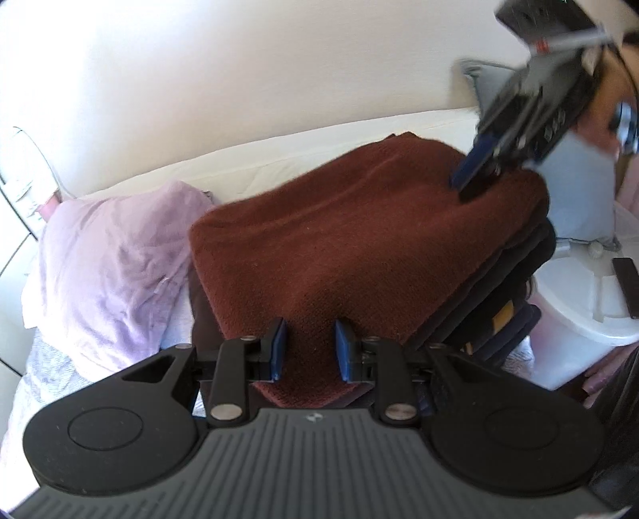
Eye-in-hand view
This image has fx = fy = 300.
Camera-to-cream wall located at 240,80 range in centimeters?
64.8 cm

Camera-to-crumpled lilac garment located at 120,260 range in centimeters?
48.9 cm

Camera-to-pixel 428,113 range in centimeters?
58.2 cm

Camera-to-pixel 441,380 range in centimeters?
7.1 cm

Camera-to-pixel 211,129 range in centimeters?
75.5 cm

